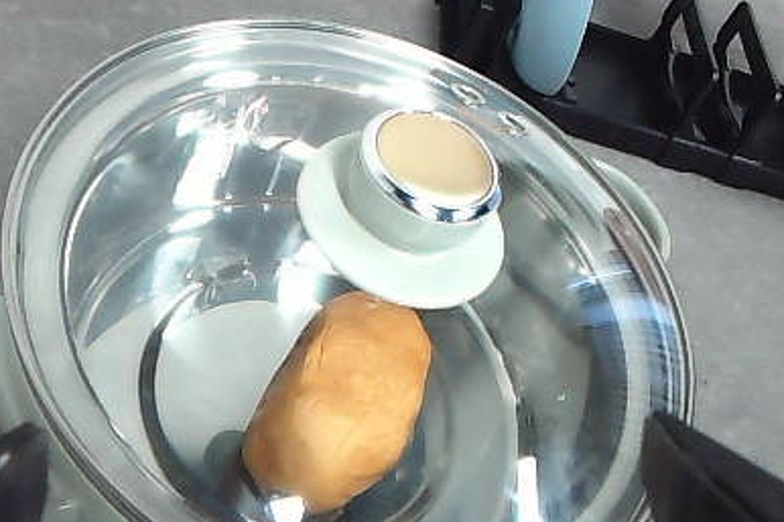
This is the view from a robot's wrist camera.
How far ahead, along the approach direction, is the potato at x=338, y=401 from the gripper fingers? 17.8 centimeters
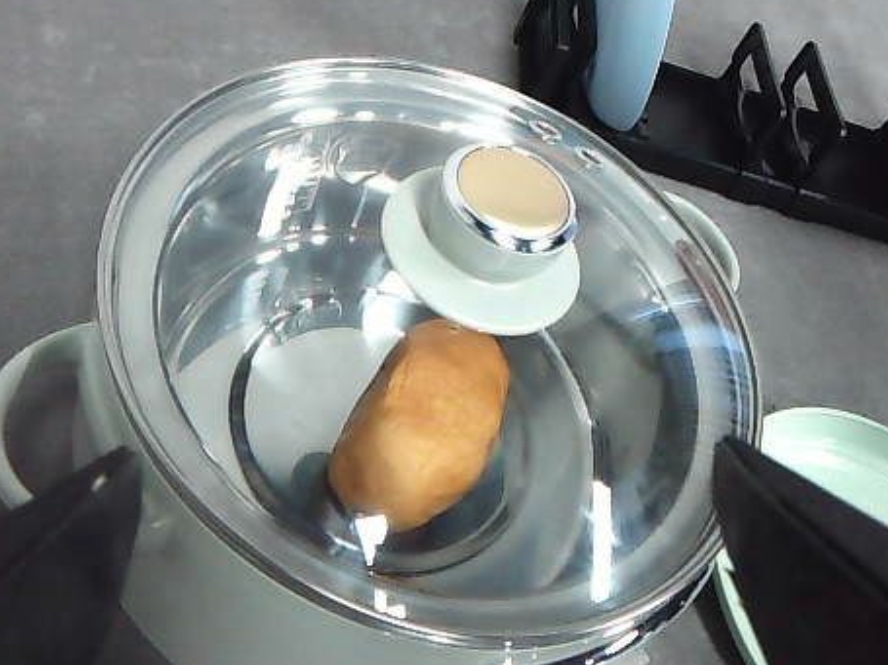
How far ahead, along the approach direction, is the potato at x=420, y=424 from the gripper fingers? 17.8 centimeters
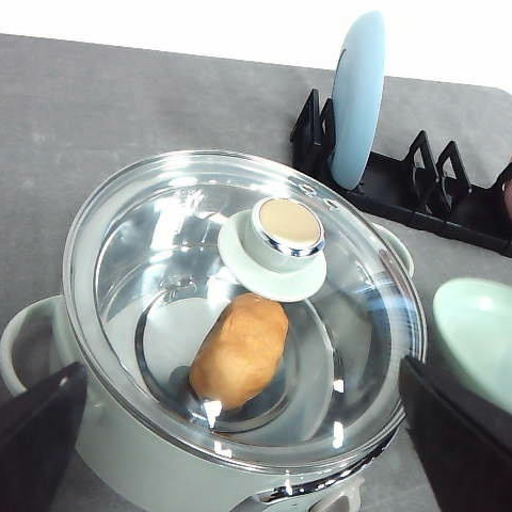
How far ahead, along the approach direction, is the potato at x=239, y=350 from the gripper fingers? 17.7 centimeters
